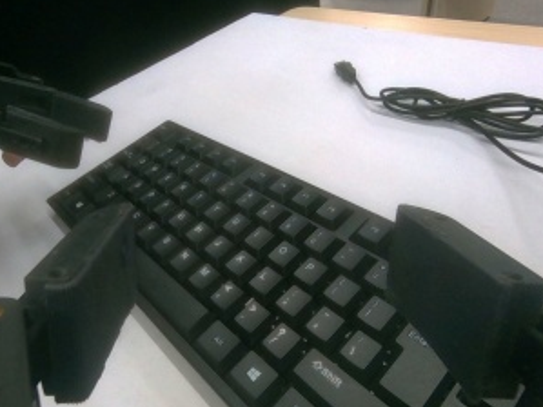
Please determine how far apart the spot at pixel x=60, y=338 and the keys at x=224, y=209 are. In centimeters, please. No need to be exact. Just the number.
18
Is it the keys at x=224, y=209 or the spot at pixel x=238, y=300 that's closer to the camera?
spot at pixel x=238, y=300
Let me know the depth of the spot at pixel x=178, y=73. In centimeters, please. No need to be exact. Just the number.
47
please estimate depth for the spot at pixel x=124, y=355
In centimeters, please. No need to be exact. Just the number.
21
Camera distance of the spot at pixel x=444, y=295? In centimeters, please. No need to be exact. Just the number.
9
